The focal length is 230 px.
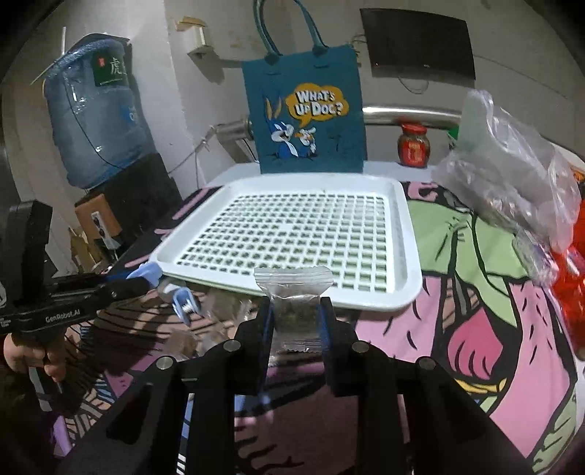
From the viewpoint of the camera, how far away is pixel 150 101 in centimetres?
45.3

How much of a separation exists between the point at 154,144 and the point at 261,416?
0.729 meters

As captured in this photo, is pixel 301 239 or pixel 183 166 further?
pixel 183 166

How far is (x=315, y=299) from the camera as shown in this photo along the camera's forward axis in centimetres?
11.8

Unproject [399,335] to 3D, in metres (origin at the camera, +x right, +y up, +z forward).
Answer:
(0.091, -0.078, 0.169)

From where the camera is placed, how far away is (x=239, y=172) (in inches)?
23.49

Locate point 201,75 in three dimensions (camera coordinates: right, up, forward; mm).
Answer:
(-274, 504, 482)

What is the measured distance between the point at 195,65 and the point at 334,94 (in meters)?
0.424

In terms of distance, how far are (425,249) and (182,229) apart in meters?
0.339

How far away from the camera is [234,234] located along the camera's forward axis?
1.030 feet

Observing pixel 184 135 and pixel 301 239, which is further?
pixel 184 135

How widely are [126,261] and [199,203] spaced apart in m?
0.203

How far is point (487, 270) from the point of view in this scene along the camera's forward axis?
0.191 m

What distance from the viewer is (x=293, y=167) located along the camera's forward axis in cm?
52.4

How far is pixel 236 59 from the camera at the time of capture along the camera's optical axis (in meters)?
0.603

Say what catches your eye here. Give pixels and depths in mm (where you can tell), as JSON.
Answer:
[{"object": "water jug", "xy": [95, 113]}, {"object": "red-lidded jar", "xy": [415, 144], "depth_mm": 427}, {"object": "small clear packet", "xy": [294, 292]}]

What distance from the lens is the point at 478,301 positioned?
16.7cm

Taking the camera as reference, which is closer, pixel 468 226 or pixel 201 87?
pixel 468 226
